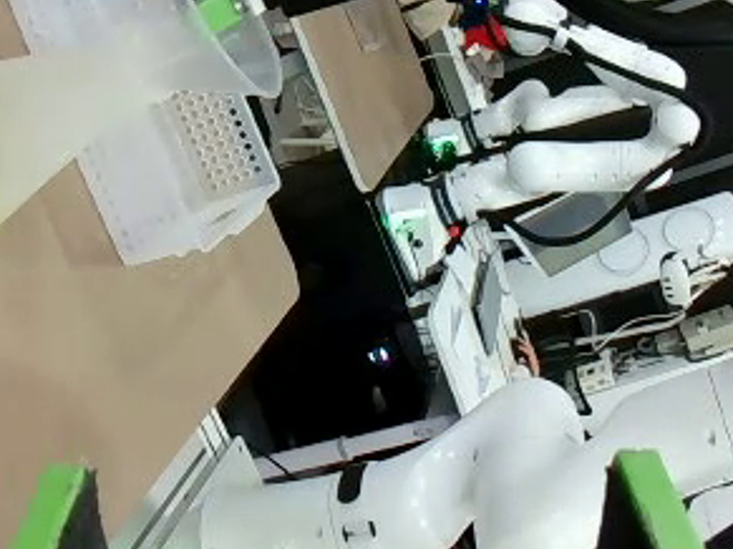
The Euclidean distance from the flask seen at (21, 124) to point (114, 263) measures 0.22 metres.
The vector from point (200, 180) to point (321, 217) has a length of 1.16 metres.
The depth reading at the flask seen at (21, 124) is 0.47 metres.
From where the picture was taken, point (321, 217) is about 2.02 metres away.
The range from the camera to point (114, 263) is 0.68 metres.
